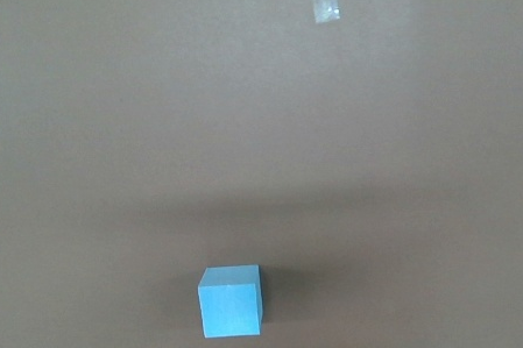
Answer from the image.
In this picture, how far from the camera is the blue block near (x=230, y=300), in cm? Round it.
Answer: It's 48 cm away.
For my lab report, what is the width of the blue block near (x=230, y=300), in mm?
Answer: Something like 67 mm.
